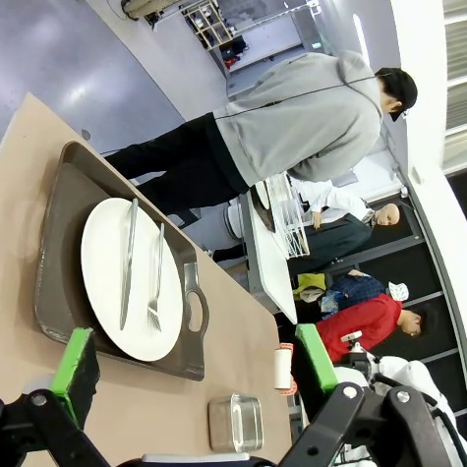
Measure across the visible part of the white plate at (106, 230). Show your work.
Real size ≈ 25.0 cm
Edges: (111, 199), (152, 360)
Apparent size = √((152 - 111)² + (360 - 199)²) = 166 px
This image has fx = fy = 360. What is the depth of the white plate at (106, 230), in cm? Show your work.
Distance = focal length × real size / apparent size = 360 × 25.0 / 166 = 54.2 cm
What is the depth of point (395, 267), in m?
4.081
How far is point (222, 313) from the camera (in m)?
0.858
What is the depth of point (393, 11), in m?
2.174
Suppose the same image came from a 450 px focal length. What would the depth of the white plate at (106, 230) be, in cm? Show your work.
Distance = focal length × real size / apparent size = 450 × 25.0 / 166 = 67.8 cm
